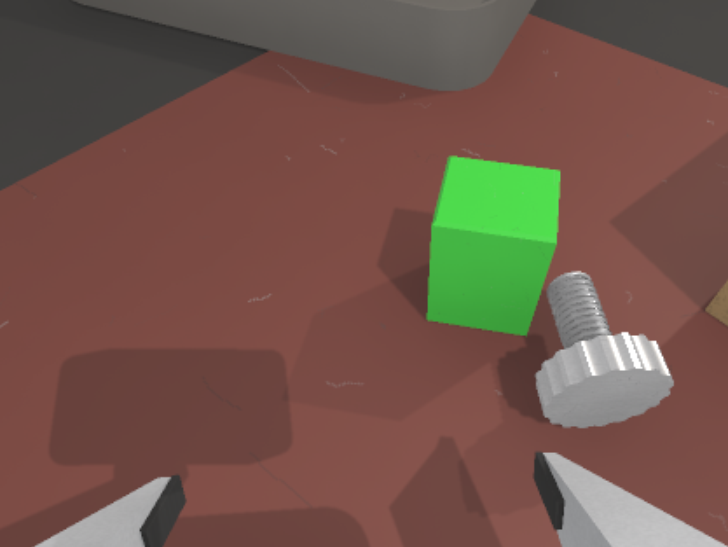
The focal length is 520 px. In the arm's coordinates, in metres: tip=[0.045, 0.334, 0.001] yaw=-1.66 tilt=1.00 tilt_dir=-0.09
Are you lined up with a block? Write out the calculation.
Block: pixel (491, 243)
Going straight down, the gripper lands at: (372, 527)
Error right in the image ≈ 0.039 m
Error up in the image ≈ 0.069 m
Image right, in the arm's axes = (cos(yaw), sin(yaw)) = (cos(-1.66), sin(-1.66)) = (-0.089, -0.996)
Image up, in the arm's axes = (-sin(yaw), cos(yaw)) = (0.996, -0.089)
Move = error right × image right + error up × image up = 0.039 × (-0.089, -0.996) + 0.069 × (0.996, -0.089) = (0.065, -0.045) m
Target = tip + move = (0.045, 0.334) + (0.065, -0.045) = (0.110, 0.289) m
Length of the move = √(0.065² + (-0.045)²) = 0.079 m
Lined up (within 0.02 m)? 0.079 ≥ 0.02, so no
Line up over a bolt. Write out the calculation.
Bolt: pixel (597, 366)
Going straight down, the gripper lands at: (372, 527)
Error right in the image ≈ 0.064 m
Error up in the image ≈ 0.031 m
Image right, in the arm's axes = (cos(yaw), sin(yaw)) = (cos(-1.66), sin(-1.66)) = (-0.089, -0.996)
Image up, in the arm's axes = (-sin(yaw), cos(yaw)) = (0.996, -0.089)
Move = error right × image right + error up × image up = 0.064 × (-0.089, -0.996) + 0.031 × (0.996, -0.089) = (0.025, -0.067) m
Target = tip + move = (0.045, 0.334) + (0.025, -0.067) = (0.070, 0.267) m
Length of the move = √(0.025² + (-0.067)²) = 0.072 m
Already lined up (within 0.02 m)? 0.072 ≥ 0.02, so no
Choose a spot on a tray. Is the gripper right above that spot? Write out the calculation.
Tray: pixel (311, 9)
Going straight down, the gripper lands at: (372, 527)
Error right in the image ≈ -0.027 m
Error up in the image ≈ 0.257 m
Image right, in the arm's axes = (cos(yaw), sin(yaw)) = (cos(-1.66), sin(-1.66)) = (-0.089, -0.996)
Image up, in the arm's axes = (-sin(yaw), cos(yaw)) = (0.996, -0.089)
Move = error right × image right + error up × image up = -0.027 × (-0.089, -0.996) + 0.257 × (0.996, -0.089) = (0.258, 0.004) m
Target = tip + move = (0.045, 0.334) + (0.258, 0.004) = (0.303, 0.338) m
Length of the move = √(0.258² + 0.004²) = 0.258 m
Lined up (within 0.02 m)? 0.258 ≥ 0.02, so no
